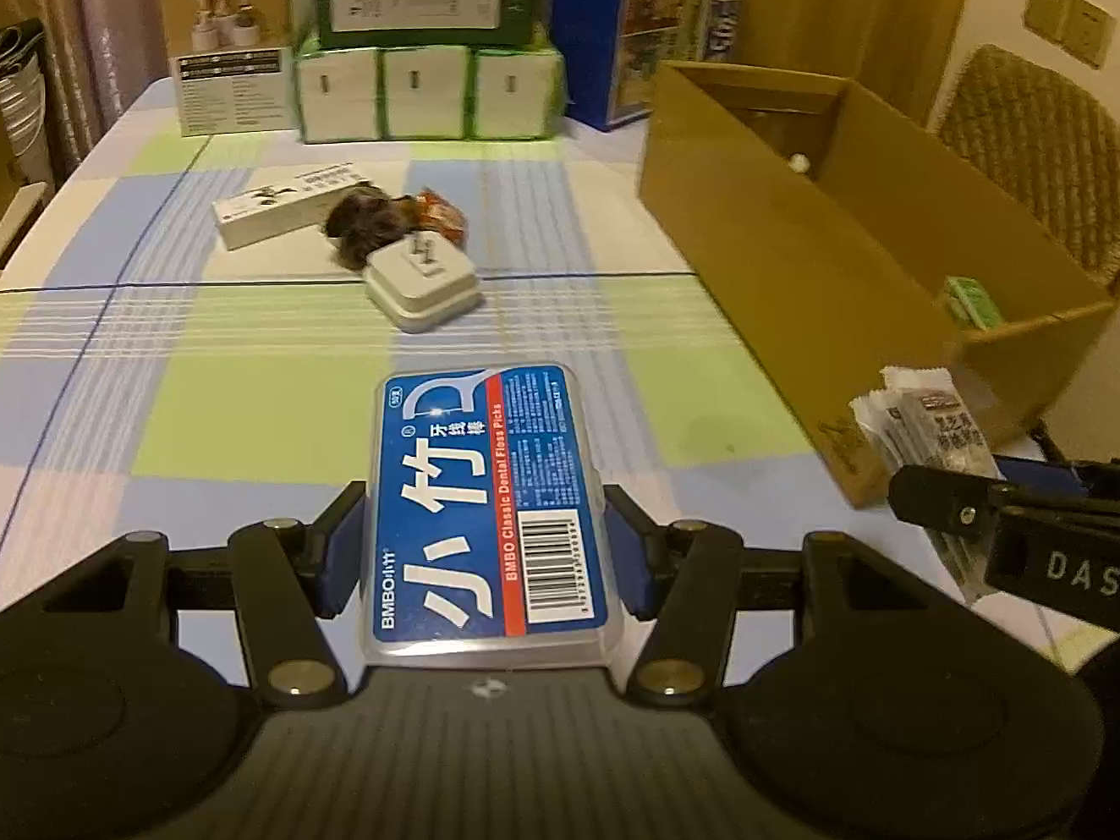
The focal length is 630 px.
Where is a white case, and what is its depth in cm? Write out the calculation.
Pixel: (424, 284)
Endpoints: (373, 303), (468, 257)
Span in the image = √((468 − 373)² + (303 − 257)²) = 106 px
Real span ≈ 6.9 cm
Distance from the camera = focal length × real span ÷ span in the image = 630 × 6.9 ÷ 106 = 41.0 cm
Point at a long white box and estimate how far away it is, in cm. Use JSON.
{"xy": [288, 204], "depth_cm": 46.3}
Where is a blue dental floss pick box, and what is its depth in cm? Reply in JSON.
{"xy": [487, 500], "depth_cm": 13.5}
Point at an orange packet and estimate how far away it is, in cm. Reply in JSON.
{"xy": [441, 212], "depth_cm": 46.2}
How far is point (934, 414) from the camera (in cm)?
17.5
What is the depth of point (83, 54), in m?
1.286
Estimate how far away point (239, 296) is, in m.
0.422
